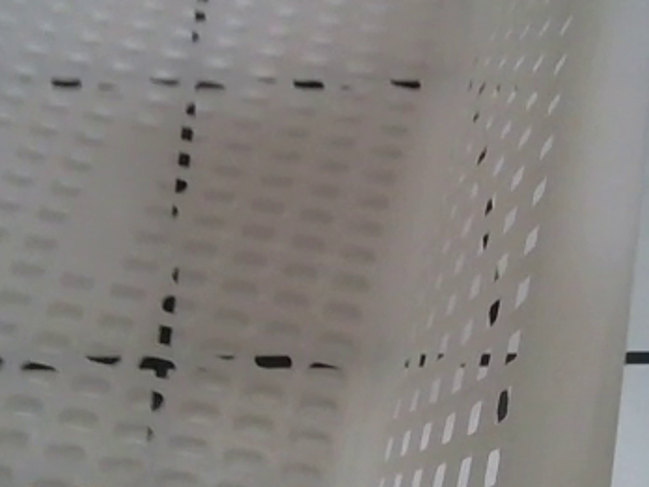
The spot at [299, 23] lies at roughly 10.4 inches from the camera.
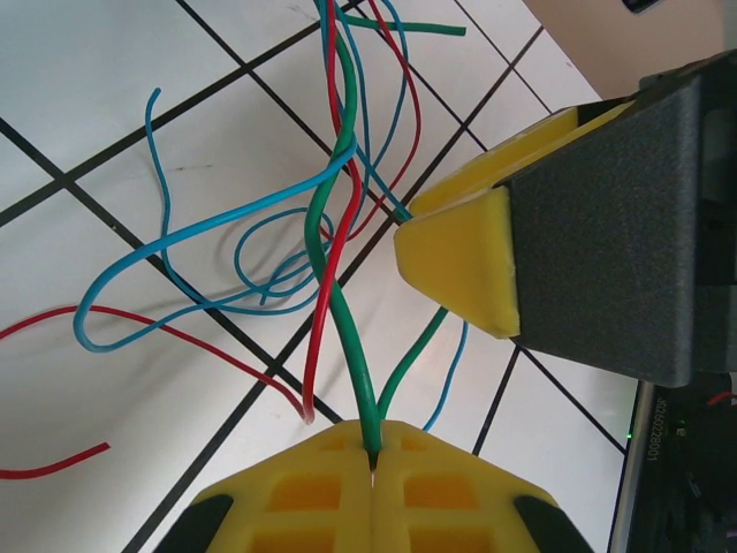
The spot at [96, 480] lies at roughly 5.3 inches from the camera.
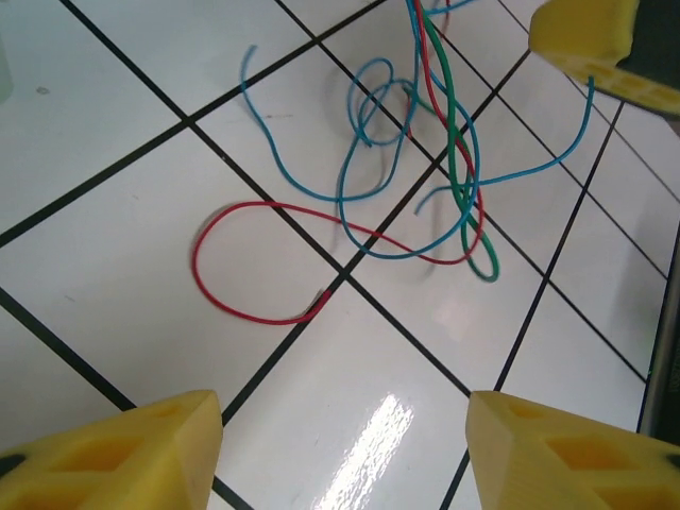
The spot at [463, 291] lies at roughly 9.0 inches from the camera.
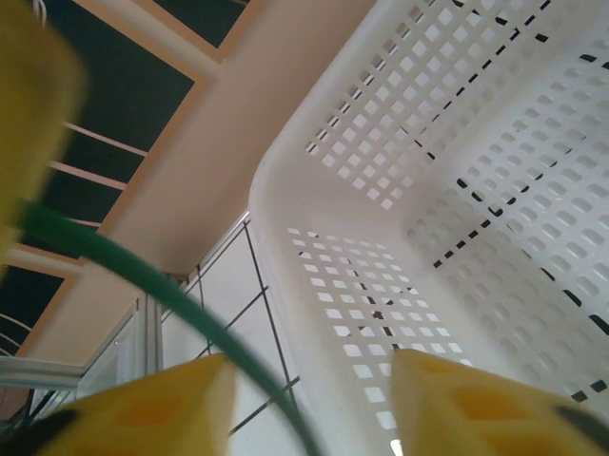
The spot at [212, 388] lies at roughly 2.8 inches from the camera.
